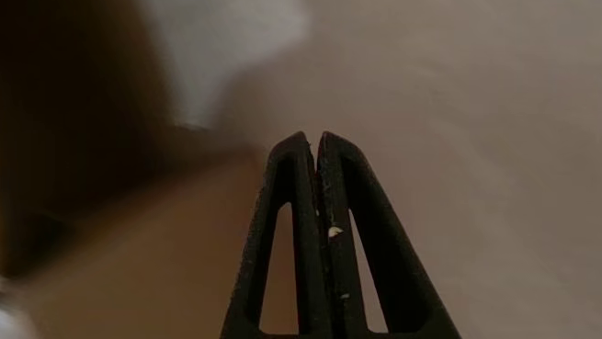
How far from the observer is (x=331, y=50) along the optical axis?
21.5 cm

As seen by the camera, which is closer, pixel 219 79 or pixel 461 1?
pixel 461 1

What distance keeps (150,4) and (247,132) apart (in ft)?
0.223

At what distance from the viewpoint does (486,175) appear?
0.206 meters

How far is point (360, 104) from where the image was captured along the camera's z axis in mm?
219

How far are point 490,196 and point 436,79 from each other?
0.045 metres

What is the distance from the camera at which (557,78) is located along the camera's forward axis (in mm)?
180

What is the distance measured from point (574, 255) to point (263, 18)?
0.450 ft

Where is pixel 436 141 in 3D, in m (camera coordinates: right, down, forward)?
(0.047, -0.010, 0.210)

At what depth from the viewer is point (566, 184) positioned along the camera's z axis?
193mm

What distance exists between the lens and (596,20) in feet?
0.551

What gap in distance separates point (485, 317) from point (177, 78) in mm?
161

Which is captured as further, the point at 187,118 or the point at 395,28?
the point at 187,118

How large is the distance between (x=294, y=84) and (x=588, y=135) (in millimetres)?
103

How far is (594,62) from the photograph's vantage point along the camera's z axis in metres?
0.173

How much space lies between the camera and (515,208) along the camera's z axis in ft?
0.674

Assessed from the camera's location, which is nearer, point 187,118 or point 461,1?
point 461,1

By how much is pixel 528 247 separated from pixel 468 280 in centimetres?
2.8

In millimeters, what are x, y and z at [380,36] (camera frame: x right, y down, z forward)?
(26, -45, 203)

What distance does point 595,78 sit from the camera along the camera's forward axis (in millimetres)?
175

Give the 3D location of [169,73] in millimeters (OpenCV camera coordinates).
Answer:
(-59, -42, 261)
